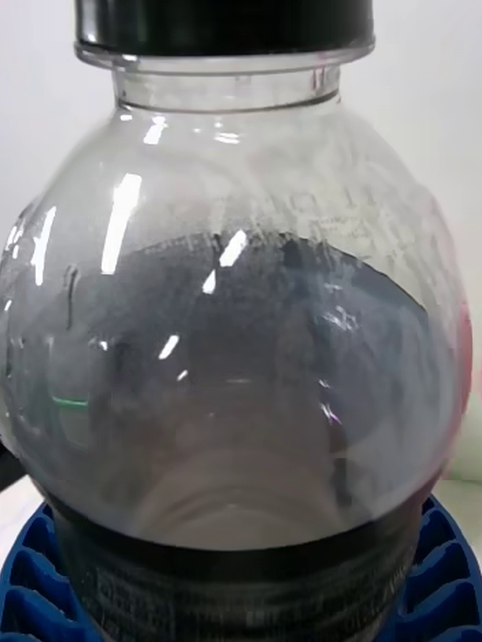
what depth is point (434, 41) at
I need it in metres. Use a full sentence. Along the camera's viewing axis, point (434, 41) is 0.369 metres out.
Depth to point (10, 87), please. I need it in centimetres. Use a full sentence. The distance between the lens and point (10, 87) is 86.2 centimetres.
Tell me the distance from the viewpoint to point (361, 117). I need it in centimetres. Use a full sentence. The camera is separated from point (361, 117) by 43.5 centimetres.
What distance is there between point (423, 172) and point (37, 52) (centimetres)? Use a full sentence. The segment joining point (423, 172) and point (37, 52) has a length of 60.6 centimetres.
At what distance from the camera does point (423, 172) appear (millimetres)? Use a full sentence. Seen from the camera, point (423, 172) lies at a depth of 421 millimetres.
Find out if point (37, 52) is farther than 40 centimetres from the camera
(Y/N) Y
